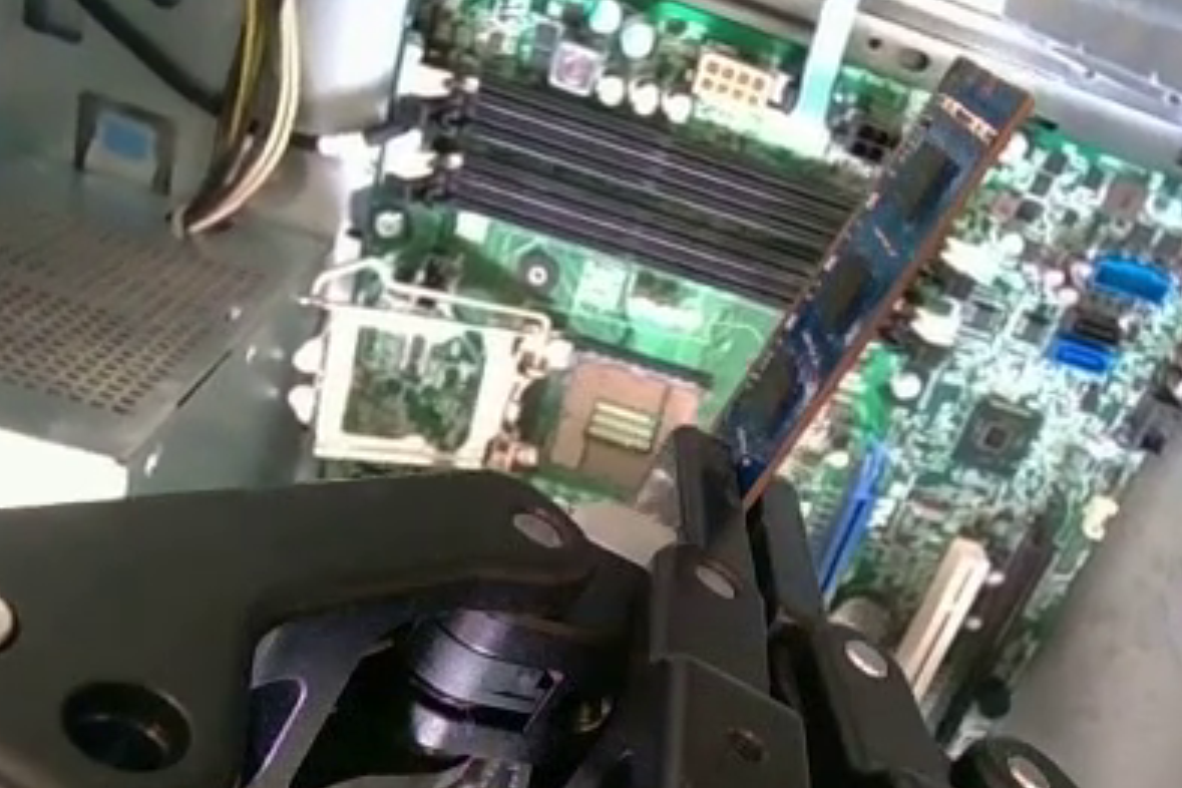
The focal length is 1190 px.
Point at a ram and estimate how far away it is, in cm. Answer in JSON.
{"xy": [882, 266], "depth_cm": 15.0}
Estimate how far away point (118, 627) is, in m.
0.08
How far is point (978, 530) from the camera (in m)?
0.38
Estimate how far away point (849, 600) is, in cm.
39.1
